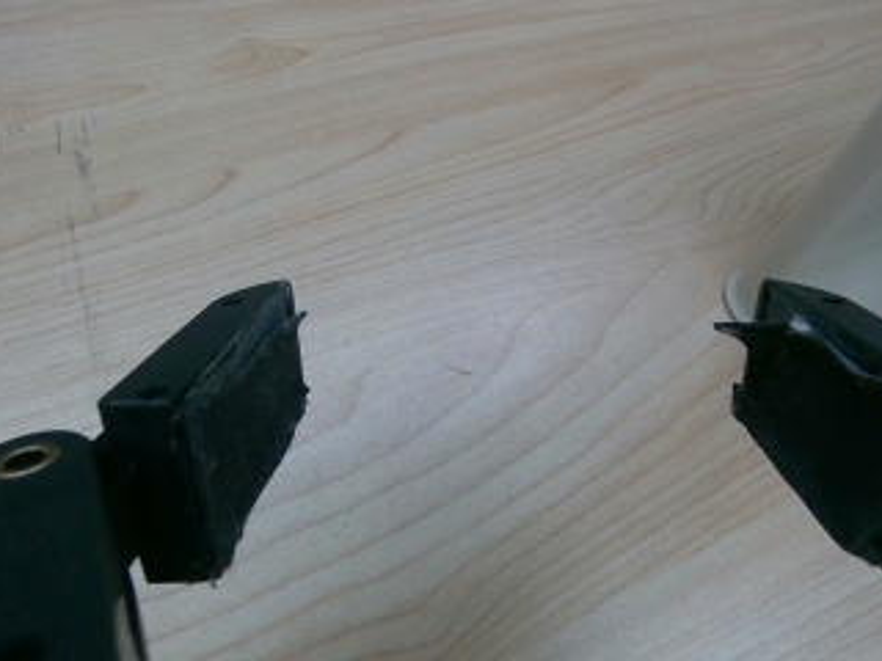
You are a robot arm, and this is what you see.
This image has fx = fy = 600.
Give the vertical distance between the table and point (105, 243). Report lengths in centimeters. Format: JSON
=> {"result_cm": 0.0}
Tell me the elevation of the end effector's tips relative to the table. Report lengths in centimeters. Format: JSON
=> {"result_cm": 7.4}
